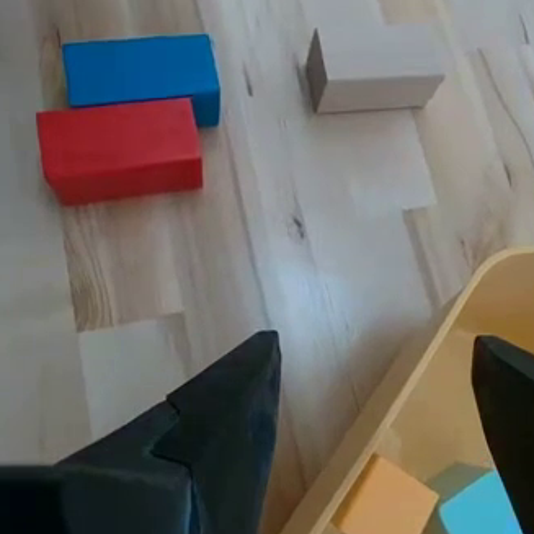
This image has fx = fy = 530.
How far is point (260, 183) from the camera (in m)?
0.248
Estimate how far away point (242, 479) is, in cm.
7.8
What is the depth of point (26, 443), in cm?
20.1
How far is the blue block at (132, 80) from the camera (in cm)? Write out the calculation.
True size: about 6.0 cm
Edge pixels: (66, 80), (218, 80)
Size in the image = 218 - 66 = 152 px
Distance from the camera = focal length * true size / size in the image = 530 * 6.0 / 152 = 20.9 cm
